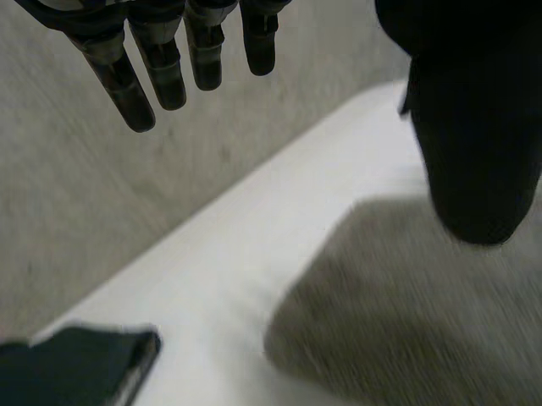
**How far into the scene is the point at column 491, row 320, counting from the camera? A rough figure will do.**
0.20 metres

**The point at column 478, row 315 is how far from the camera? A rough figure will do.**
0.21 metres

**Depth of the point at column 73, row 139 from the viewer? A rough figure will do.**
0.58 metres

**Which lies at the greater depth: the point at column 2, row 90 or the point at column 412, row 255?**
the point at column 2, row 90

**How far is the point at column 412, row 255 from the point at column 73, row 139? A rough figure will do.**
0.58 metres

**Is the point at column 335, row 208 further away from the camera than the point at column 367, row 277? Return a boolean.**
true

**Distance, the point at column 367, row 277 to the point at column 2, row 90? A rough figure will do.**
0.62 metres

